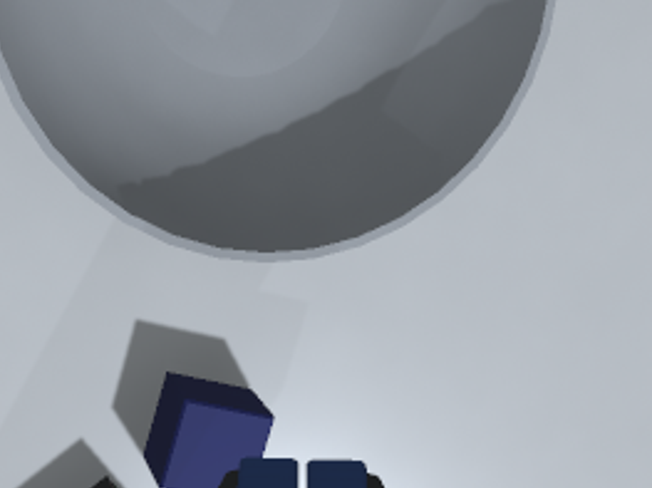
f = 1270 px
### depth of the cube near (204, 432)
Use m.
0.400

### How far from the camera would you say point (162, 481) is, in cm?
40.0

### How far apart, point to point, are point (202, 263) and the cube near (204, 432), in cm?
5.7

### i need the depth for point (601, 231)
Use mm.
466

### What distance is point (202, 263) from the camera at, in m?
0.421

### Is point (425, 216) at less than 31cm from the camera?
Nope

